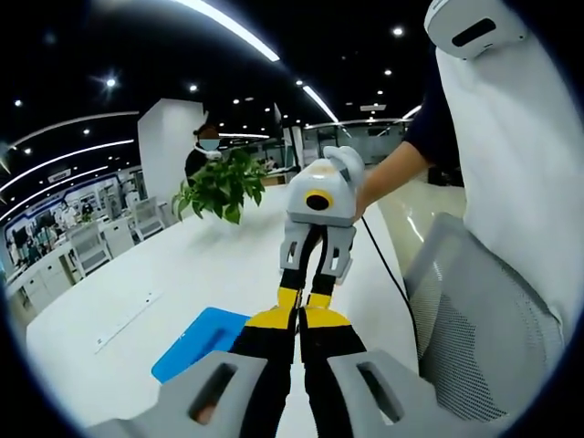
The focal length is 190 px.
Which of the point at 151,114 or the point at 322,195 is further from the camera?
the point at 151,114

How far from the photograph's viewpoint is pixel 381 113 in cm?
507.7

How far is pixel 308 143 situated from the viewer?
589.6cm

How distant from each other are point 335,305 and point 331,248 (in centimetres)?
18.2

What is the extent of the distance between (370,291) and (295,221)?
0.24m

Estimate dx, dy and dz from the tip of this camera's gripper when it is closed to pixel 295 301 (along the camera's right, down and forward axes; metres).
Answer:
(-0.004, 0.023, 0.065)

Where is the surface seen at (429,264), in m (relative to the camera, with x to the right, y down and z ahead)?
(0.266, 0.088, 0.309)

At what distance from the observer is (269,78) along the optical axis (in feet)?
9.93

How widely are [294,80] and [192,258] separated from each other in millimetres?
4066

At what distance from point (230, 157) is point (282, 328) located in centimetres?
74.8

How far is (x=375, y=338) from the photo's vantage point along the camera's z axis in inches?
9.38

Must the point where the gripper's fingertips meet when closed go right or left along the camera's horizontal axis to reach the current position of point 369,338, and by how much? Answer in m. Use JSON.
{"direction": "right", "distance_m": 0.110}

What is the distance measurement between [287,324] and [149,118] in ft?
13.21

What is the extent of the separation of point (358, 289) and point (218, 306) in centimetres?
29.5

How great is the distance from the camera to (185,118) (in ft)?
9.06

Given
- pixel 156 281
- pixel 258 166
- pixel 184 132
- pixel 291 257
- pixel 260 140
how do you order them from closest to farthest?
pixel 291 257, pixel 156 281, pixel 258 166, pixel 184 132, pixel 260 140

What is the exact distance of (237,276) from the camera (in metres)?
0.47

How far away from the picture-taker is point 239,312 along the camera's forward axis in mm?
340

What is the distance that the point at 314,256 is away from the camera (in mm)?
515

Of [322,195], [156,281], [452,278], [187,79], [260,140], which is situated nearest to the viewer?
[322,195]

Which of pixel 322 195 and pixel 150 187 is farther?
pixel 150 187

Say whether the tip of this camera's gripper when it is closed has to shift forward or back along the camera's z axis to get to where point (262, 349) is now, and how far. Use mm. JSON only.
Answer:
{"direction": "back", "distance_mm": 52}

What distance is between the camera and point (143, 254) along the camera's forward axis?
2.197ft

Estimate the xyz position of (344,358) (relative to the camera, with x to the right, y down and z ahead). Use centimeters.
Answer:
(1.7, 4.9, 5.4)

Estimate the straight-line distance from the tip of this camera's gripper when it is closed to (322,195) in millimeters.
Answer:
107

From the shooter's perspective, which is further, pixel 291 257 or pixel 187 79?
pixel 187 79

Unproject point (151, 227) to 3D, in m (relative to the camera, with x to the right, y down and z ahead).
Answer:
(-2.095, 0.109, 2.234)
